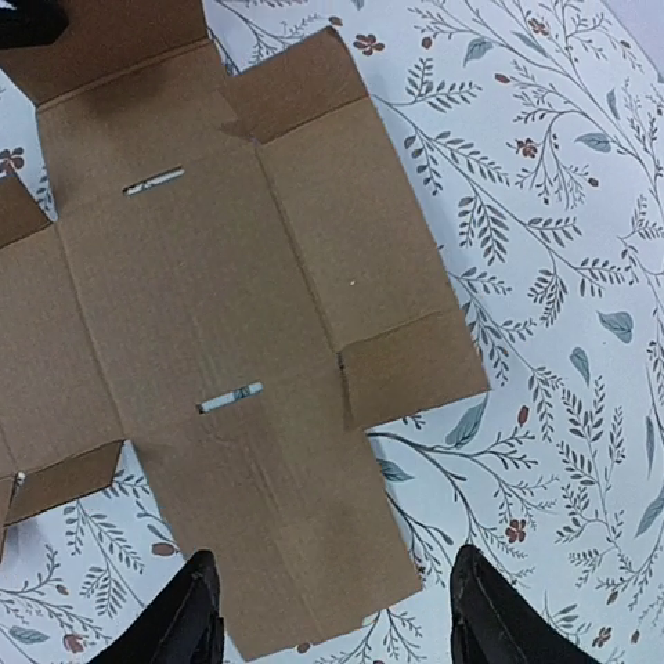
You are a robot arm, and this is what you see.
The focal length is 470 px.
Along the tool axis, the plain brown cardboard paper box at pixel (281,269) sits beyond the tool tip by 5.6 in.
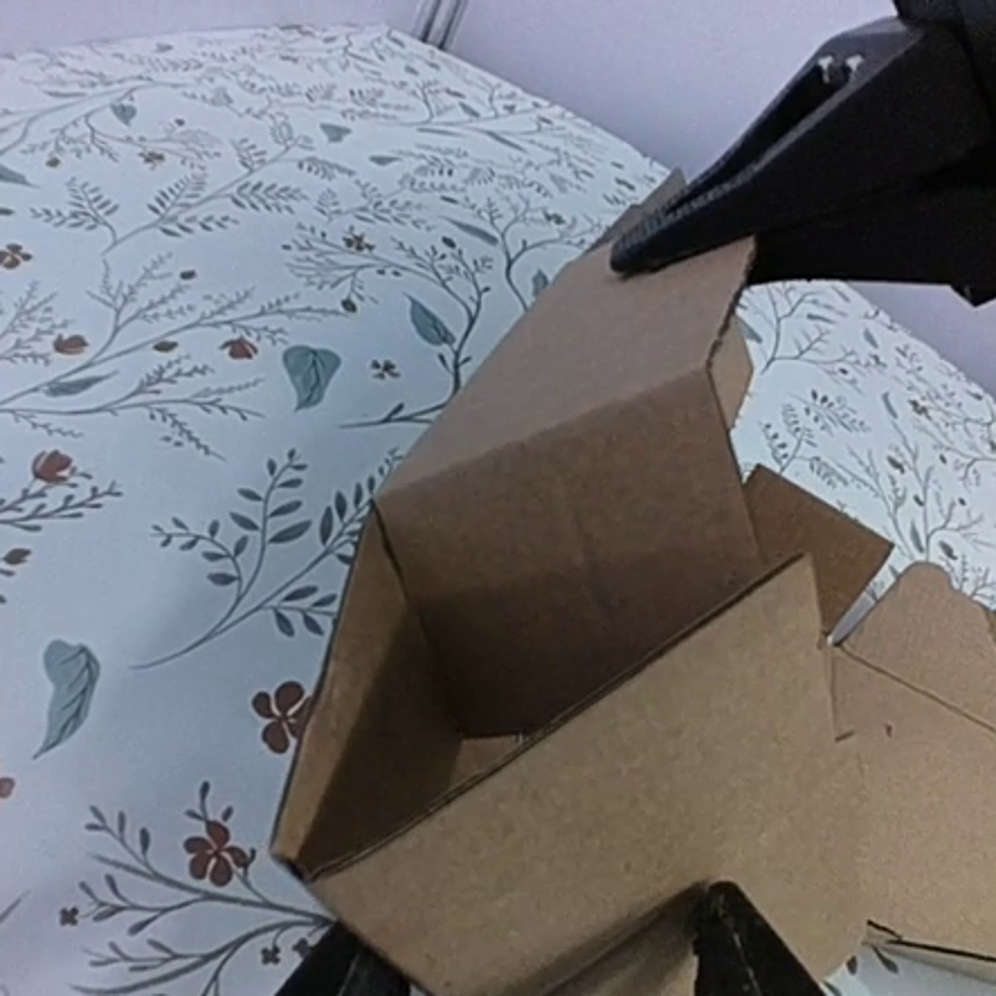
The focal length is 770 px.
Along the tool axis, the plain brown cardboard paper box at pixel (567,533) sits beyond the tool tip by 1.3 in.
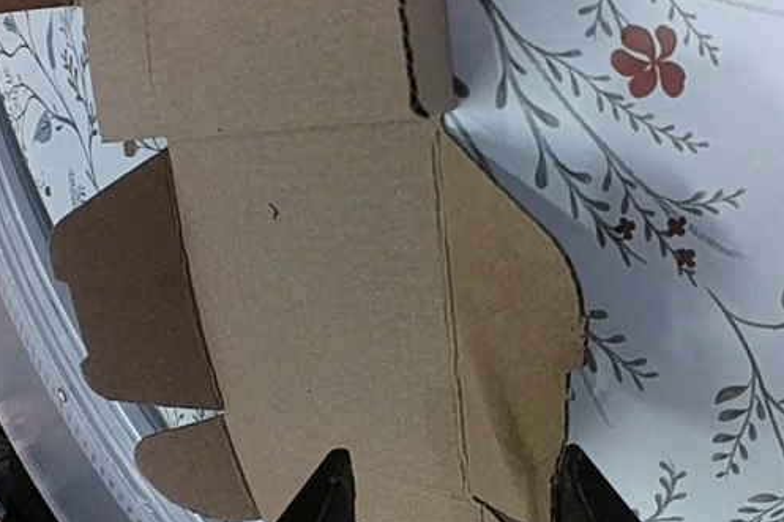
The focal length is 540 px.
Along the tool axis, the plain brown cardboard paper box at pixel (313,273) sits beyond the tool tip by 2.1 in.
